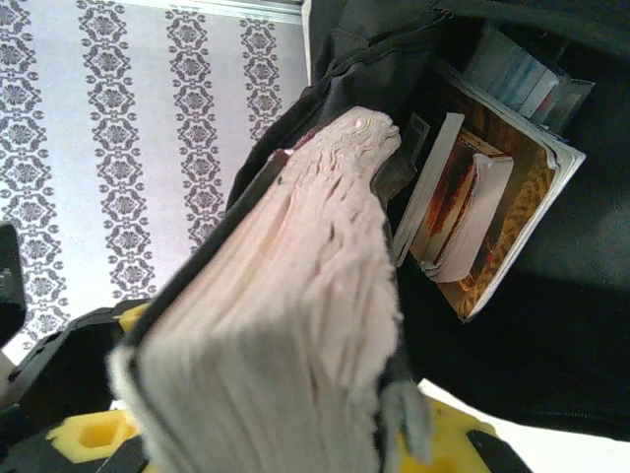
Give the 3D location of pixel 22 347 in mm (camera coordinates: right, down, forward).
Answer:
(-456, 166, 595)

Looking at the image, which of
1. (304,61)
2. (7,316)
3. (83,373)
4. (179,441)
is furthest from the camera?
(304,61)

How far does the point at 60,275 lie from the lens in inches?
24.48

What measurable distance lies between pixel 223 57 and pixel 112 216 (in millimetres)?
353

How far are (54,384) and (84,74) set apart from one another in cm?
64.4

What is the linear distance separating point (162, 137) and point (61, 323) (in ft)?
1.159

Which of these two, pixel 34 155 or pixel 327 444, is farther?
pixel 34 155

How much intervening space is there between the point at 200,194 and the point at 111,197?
0.480 ft

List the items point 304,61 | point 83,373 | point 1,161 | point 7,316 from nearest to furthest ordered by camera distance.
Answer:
point 7,316
point 83,373
point 1,161
point 304,61

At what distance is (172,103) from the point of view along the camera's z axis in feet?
2.250

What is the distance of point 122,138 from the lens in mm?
655

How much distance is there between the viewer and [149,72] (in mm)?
668

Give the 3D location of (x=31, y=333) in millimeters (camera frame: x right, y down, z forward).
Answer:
(-453, 148, 610)

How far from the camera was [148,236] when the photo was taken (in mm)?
675

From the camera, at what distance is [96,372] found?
0.596 ft

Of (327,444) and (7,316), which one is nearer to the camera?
(327,444)

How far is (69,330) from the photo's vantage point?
0.578 ft

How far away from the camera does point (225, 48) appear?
2.365 feet

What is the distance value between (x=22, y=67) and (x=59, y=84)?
52 millimetres

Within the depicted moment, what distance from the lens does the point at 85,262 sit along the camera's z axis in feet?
2.086

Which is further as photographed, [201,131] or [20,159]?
[201,131]

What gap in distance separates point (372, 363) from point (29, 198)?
2.328ft

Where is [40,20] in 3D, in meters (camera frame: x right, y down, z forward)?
(-0.431, -0.346, 0.603)
